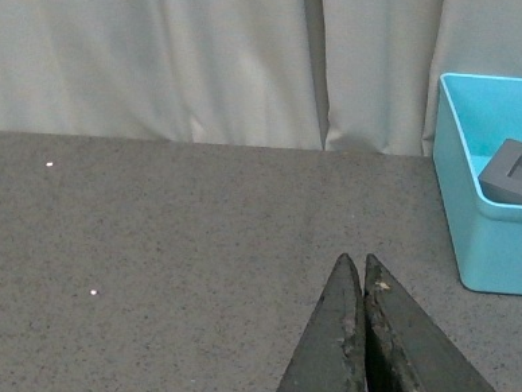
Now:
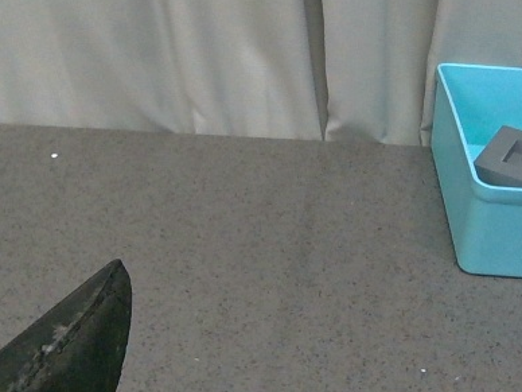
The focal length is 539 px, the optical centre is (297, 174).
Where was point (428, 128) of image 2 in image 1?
[430, 139]
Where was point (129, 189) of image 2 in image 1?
[125, 199]
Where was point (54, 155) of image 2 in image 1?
[49, 164]
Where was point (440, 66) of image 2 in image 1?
[443, 76]
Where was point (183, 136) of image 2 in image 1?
[181, 145]
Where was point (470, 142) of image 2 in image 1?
[473, 154]
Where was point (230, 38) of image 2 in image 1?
[229, 46]
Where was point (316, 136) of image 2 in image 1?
[317, 146]
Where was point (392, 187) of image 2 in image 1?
[393, 200]
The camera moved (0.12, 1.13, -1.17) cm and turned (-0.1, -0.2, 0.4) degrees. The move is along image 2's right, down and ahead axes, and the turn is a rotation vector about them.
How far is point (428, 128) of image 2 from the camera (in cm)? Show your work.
Same point in image 1: (430, 139)
Lens distortion: small
With the camera's turn undone = (430, 139) rotated by (0.1, 0.2, -0.4) degrees = (432, 137)
Parallax in y = 137 − 128 = 9 px, too small to triangulate
Depth by eye ≈ 65.3 cm
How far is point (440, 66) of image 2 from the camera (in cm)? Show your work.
Same point in image 1: (443, 76)
Lens distortion: small
With the camera's turn undone = (443, 76) rotated by (0.1, 0.2, -0.4) degrees = (444, 74)
Parallax in y = 74 − 66 = 8 px, too small to triangulate
Depth by eye ≈ 60.3 cm
